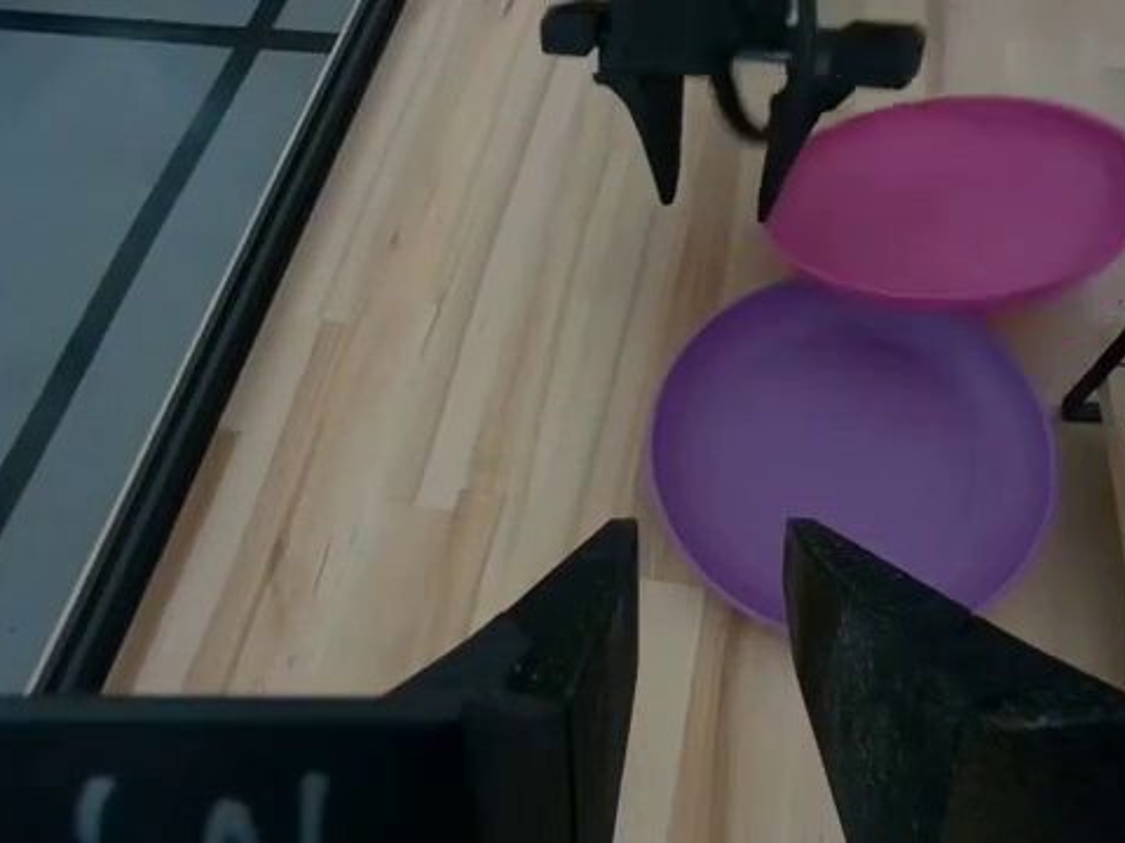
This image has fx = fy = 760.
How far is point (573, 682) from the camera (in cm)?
6.2
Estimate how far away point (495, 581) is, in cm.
38.6
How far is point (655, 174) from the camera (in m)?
0.410
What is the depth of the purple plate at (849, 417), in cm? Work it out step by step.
Actual span ~ 19.8 cm
Opposite edges: (653, 464), (1047, 430)
Span in pixels = sqrt((1047 - 653)**2 + (464 - 430)**2) = 395 px
Distance from the camera = focal length * actual span / span in pixels = 760 * 19.8 / 395 = 38.1 cm
